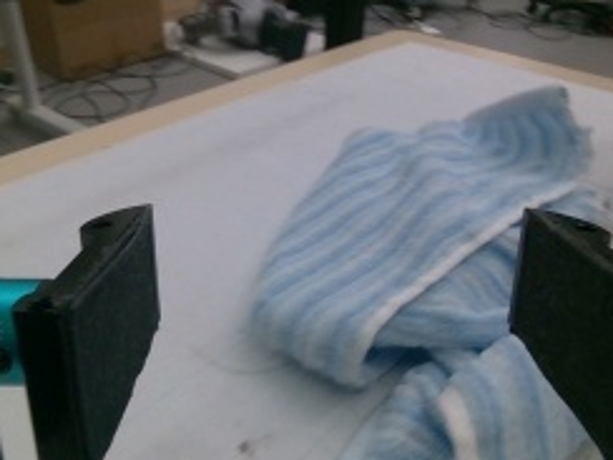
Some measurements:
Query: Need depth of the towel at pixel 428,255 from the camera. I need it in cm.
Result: It's roughly 23 cm from the lens.
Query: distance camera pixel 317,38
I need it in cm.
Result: Close to 260 cm.
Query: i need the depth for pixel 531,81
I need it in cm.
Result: I'd estimate 53 cm.
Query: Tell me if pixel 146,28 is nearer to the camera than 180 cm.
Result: no
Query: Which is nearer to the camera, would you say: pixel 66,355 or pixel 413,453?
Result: The closer one is pixel 66,355.
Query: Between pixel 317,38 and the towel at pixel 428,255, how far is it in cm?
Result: Just about 254 cm.
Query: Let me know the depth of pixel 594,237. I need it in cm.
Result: Approximately 9 cm.
